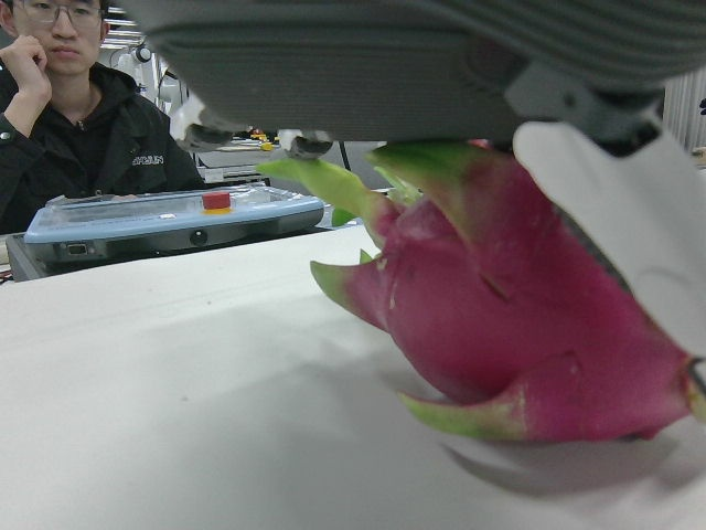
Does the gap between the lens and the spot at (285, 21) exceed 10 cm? Nope
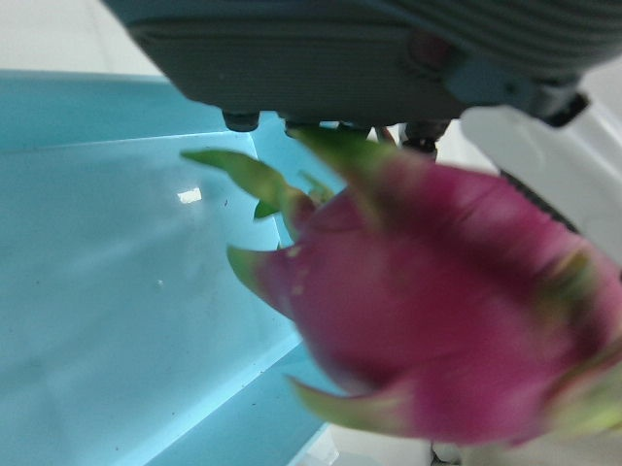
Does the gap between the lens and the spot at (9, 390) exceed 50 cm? Nope
